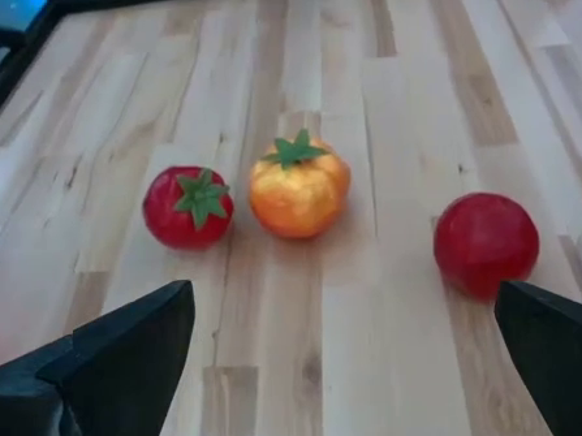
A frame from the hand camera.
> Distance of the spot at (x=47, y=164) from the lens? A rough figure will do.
Roughly 46 centimeters from the viewpoint.
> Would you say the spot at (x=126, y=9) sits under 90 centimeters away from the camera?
yes
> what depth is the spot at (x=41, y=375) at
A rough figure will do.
It's about 6 centimeters away.
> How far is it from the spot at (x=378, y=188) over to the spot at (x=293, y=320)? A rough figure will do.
~14 centimeters
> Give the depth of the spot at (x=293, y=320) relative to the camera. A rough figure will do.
It's about 30 centimeters away.
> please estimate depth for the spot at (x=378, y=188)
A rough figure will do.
That's 36 centimeters.
